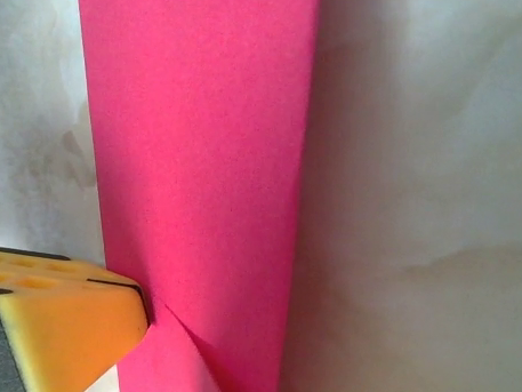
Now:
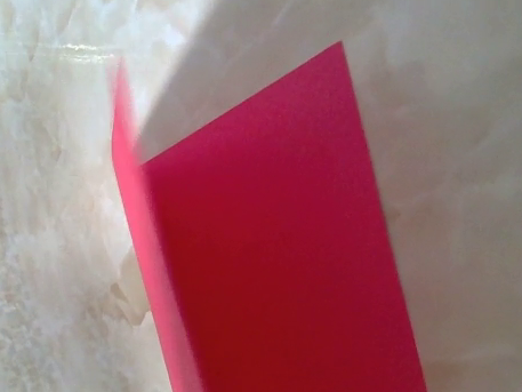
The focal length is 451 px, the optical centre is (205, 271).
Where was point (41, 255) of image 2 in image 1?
out of view
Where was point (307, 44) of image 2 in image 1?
out of view
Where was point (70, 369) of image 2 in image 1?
out of view
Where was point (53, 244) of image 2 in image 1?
out of view
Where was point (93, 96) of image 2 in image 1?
out of view
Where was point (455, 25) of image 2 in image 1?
out of view
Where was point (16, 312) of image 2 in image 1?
out of view
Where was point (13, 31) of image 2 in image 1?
out of view
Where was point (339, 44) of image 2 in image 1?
out of view
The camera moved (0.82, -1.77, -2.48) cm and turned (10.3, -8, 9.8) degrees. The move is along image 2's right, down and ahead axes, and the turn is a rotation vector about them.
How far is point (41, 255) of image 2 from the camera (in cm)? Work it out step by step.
In image 1: out of view, so can't triangulate
Estimated depth ≈ 26.3 cm
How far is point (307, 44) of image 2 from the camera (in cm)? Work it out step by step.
In image 1: out of view, so can't triangulate
Estimated depth ≈ 8.9 cm
